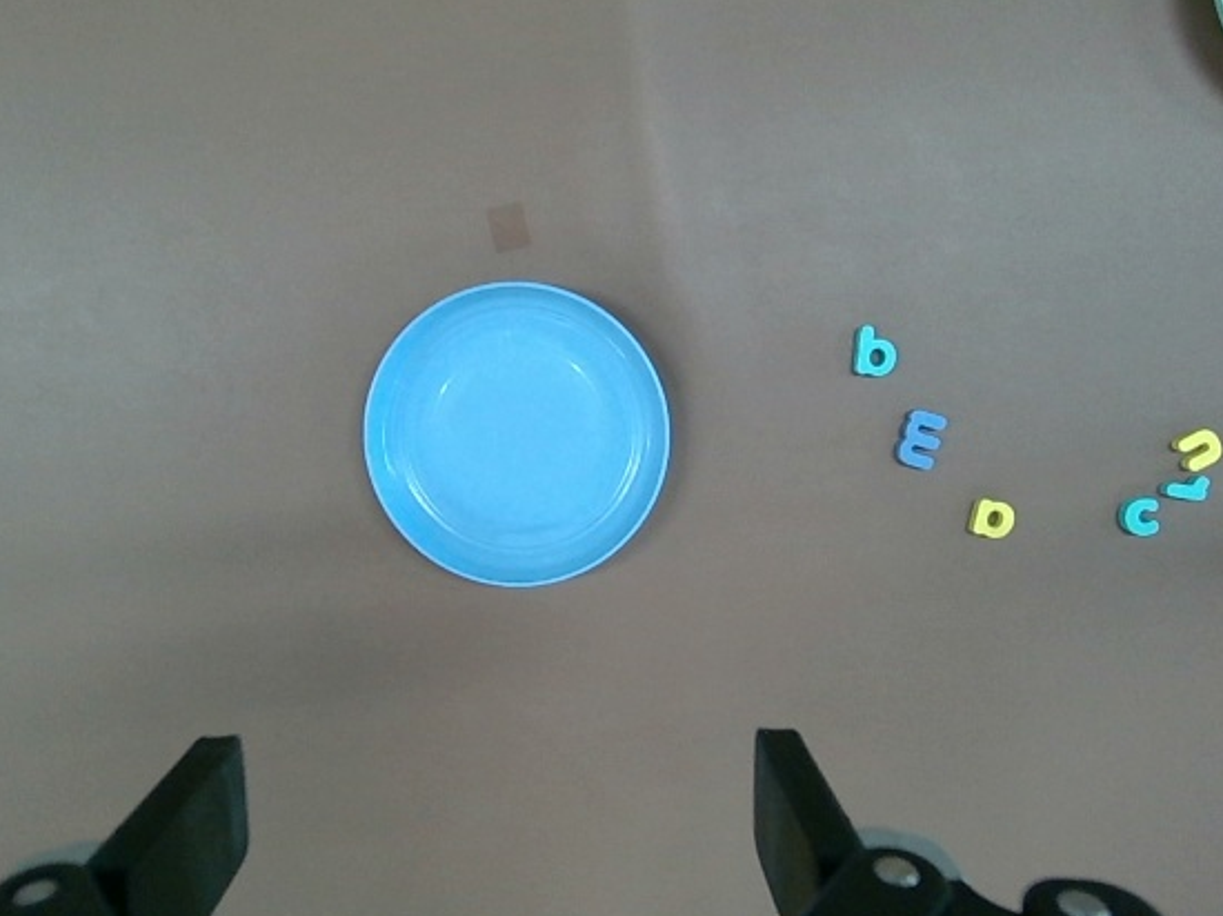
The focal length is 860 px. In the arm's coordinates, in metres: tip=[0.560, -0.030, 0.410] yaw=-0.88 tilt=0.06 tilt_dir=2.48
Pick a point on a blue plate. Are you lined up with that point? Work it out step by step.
Blue plate: at (514, 414)
Where the gripper would land: (578, 454)
Offset right in the picture ≈ -0.041 m
Offset up in the picture ≈ 0.027 m
Picture right, in the arm's axes = (cos(yaw), sin(yaw)) = (cos(-0.88), sin(-0.88)) = (0.637, -0.771)
Picture up, in the arm's axes = (-sin(yaw), cos(yaw)) = (0.771, 0.637)
Move = offset right × picture right + offset up × picture up = -0.041 × (0.637, -0.771) + 0.027 × (0.771, 0.637) = (-0.005, 0.049) m
Goal = tip + move = (0.560, -0.030) + (-0.005, 0.049) = (0.555, 0.019) m
Length of the move = √((-0.005)² + 0.049²) = 0.049 m
Lined up (within 0.02 m)? 0.049 ≥ 0.02, so no
